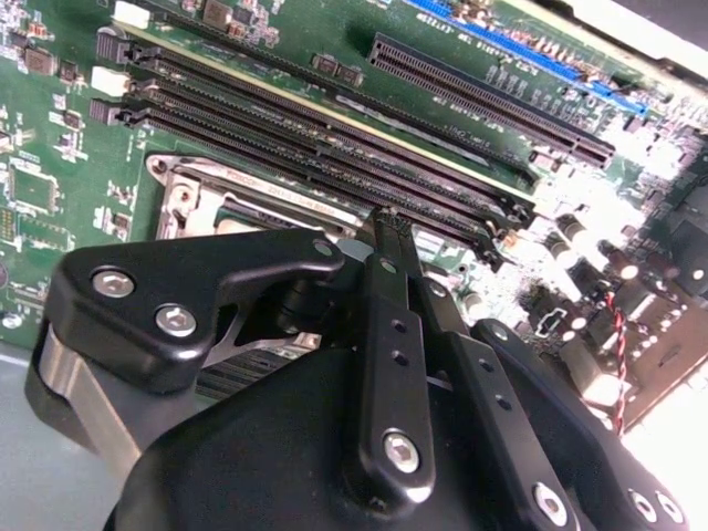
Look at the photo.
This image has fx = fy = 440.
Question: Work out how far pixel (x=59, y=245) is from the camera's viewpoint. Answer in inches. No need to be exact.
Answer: 7 in

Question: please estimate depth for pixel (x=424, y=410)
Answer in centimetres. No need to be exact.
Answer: 7 cm

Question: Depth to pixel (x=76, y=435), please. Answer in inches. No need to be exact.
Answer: 3 in

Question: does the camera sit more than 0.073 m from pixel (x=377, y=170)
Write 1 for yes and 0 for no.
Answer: 1

